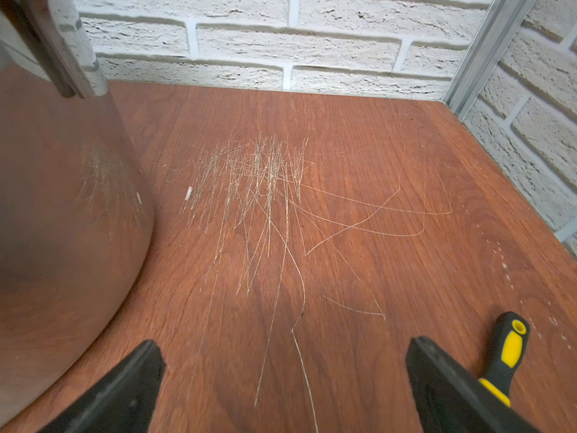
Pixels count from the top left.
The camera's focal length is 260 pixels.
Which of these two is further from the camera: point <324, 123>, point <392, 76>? point <392, 76>
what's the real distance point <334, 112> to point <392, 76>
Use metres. 0.128
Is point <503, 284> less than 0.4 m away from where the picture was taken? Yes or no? yes
